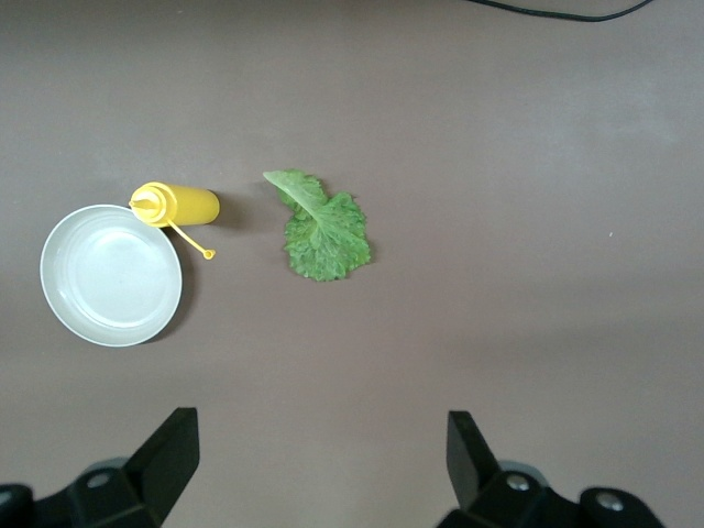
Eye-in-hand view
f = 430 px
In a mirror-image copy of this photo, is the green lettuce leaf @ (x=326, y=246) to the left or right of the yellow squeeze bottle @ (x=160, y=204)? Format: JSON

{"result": "left"}

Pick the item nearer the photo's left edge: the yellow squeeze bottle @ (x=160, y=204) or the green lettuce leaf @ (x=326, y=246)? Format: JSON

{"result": "the yellow squeeze bottle"}

